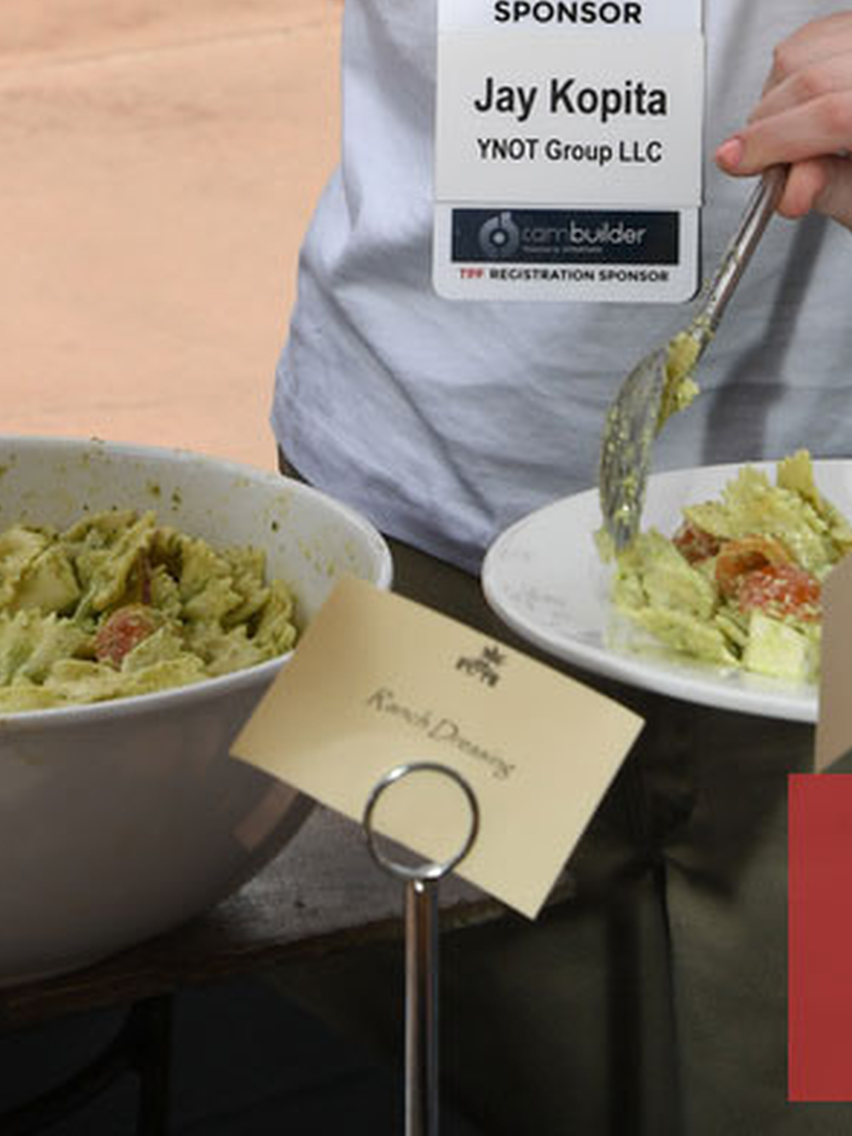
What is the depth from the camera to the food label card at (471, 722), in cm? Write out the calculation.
Edge pixels: (290, 656), (591, 822)
Actual size across the view ≈ 10.1 cm
Size in pixels = √((591 - 290)² + (822 - 656)²) = 344 px
Focal length ≈ 9040 px
Distance = focal length × actual size / size in pixels = 9040 × 10.1 / 344 = 265.4 cm
